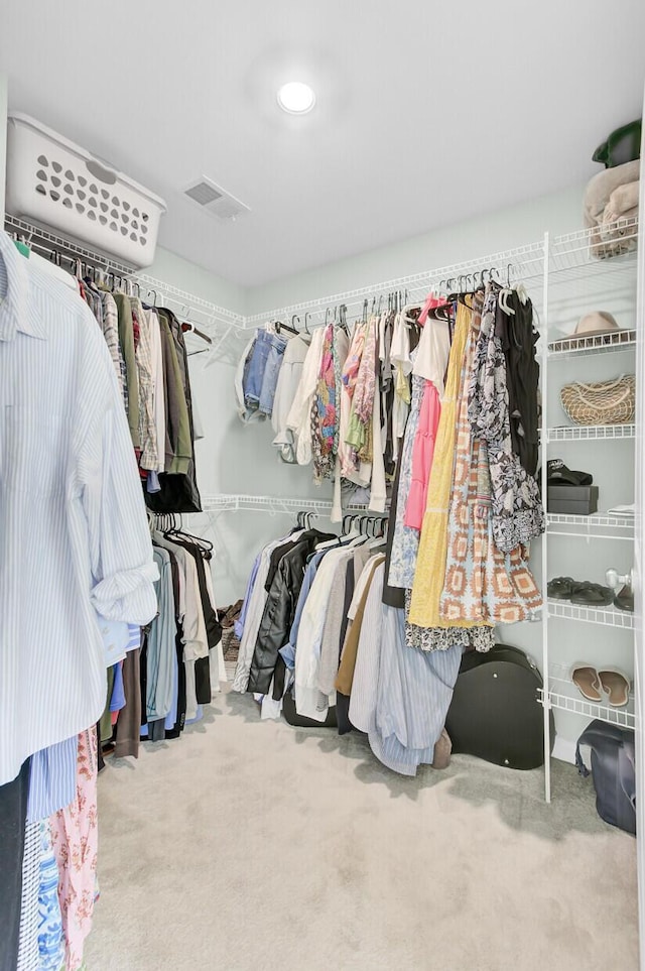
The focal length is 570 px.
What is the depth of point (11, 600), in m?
0.957
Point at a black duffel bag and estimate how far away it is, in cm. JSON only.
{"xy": [611, 772], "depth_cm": 170.2}
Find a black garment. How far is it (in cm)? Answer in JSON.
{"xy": [180, 481], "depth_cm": 208.7}
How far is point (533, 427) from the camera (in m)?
1.773
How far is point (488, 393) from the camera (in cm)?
173.9
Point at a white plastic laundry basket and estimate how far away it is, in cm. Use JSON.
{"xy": [79, 194], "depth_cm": 180.7}
